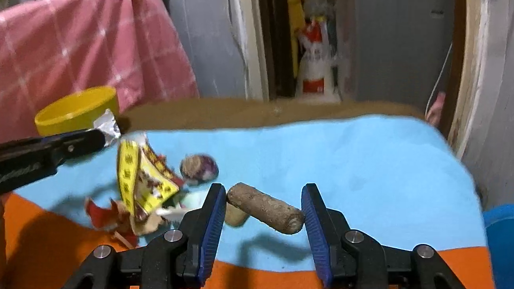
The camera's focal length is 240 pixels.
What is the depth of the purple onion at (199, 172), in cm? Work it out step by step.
Actual size ≈ 2.9 cm
Opposite edges: (195, 154), (202, 184)
Apparent size = √((202 - 195)² + (184 - 154)²) = 31 px
Depth = focal length · actual size / apparent size = 240 · 2.9 / 31 = 22.5 cm
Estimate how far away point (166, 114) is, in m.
0.33
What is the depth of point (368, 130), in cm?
20.4
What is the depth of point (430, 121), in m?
0.92
